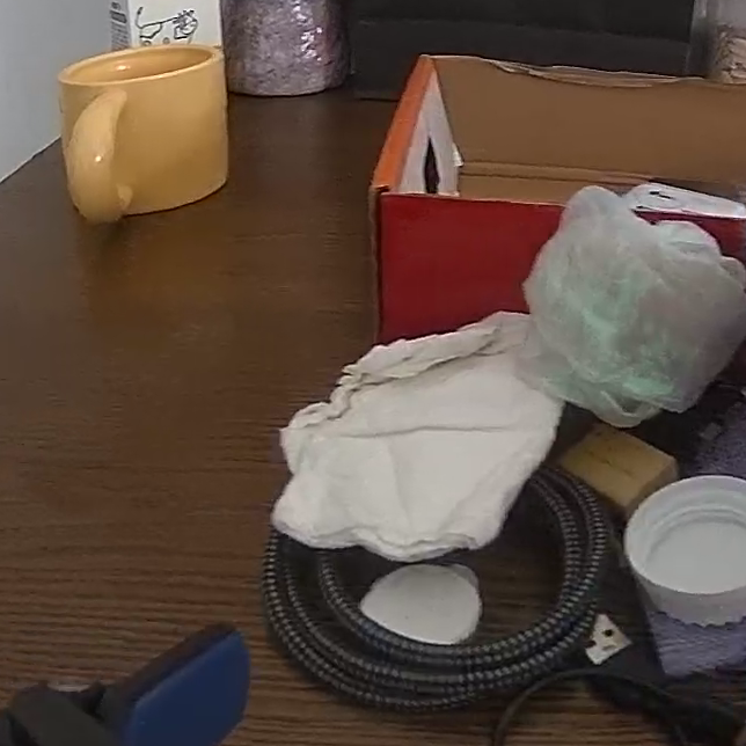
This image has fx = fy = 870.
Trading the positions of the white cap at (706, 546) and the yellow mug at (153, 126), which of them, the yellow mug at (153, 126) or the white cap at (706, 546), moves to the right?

the yellow mug

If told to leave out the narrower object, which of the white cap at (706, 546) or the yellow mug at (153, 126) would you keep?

the yellow mug

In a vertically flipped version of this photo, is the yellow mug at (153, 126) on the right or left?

left

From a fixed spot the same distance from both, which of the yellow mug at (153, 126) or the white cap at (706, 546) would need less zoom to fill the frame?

the yellow mug

